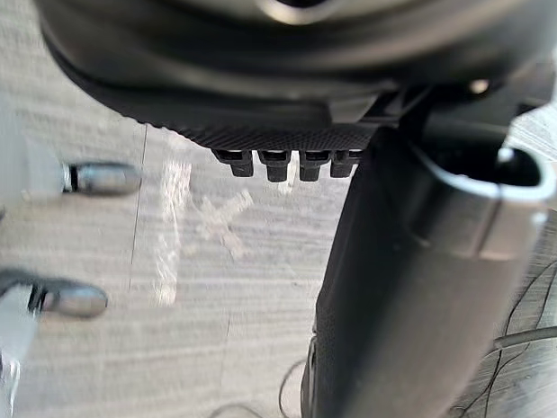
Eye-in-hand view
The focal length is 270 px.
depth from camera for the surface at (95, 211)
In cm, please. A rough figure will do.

About 54 centimetres from the camera.

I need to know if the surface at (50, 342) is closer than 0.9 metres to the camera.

yes

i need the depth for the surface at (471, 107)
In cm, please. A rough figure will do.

Somewhere near 4 centimetres.

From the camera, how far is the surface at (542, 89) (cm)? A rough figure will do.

4 centimetres, roughly.

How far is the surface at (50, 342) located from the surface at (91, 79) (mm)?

Looks like 680 millimetres.

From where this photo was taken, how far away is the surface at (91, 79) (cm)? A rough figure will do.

Roughly 5 centimetres from the viewpoint.

